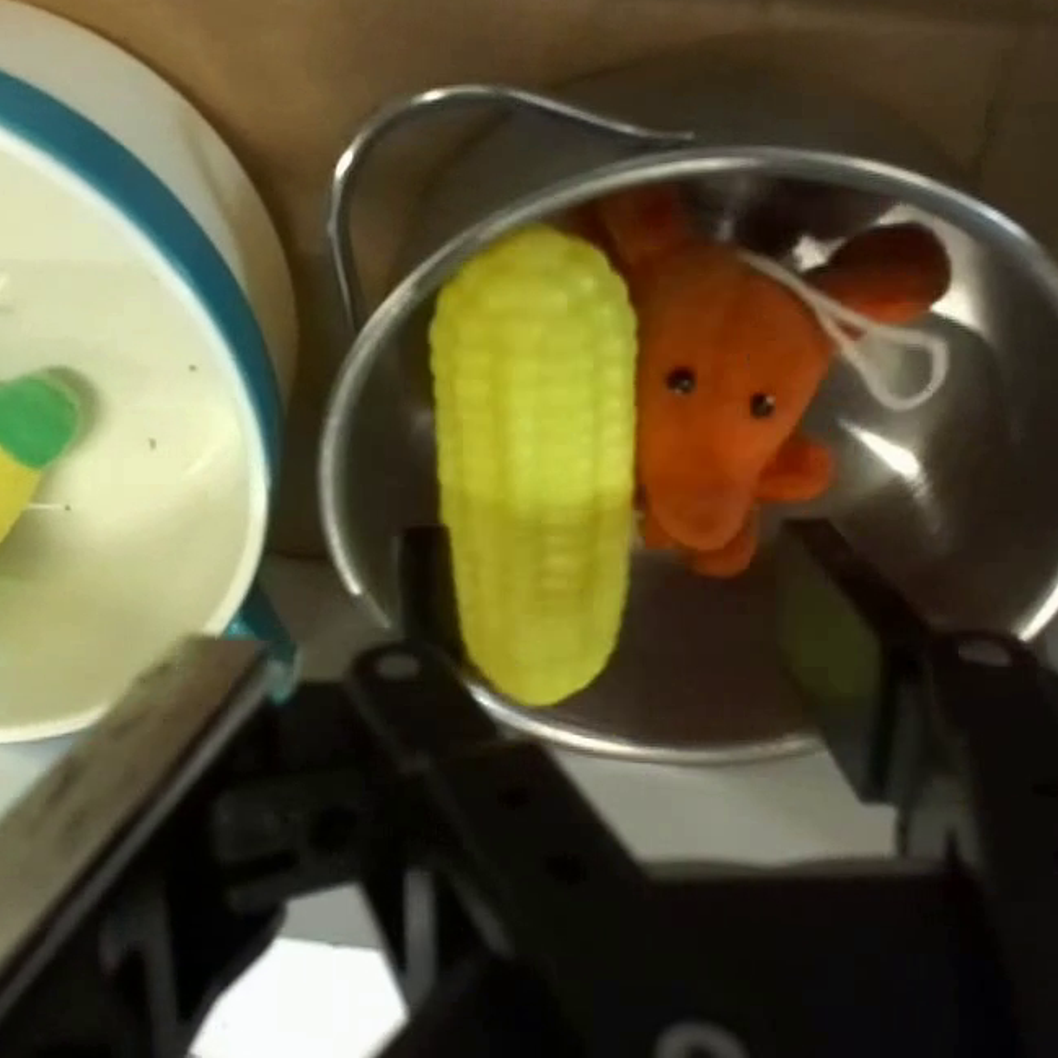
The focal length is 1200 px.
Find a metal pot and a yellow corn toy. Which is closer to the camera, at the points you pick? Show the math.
Metal pot: pixel (969, 501), depth ≈ 20.5 cm
Yellow corn toy: pixel (535, 335), depth ≈ 17.7 cm
Depths: 17.7 < 20.5
Closer: yellow corn toy
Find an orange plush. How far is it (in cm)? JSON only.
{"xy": [737, 351], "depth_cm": 19.7}
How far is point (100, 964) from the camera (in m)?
0.090
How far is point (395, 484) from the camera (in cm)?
21.0
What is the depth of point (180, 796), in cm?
10.2
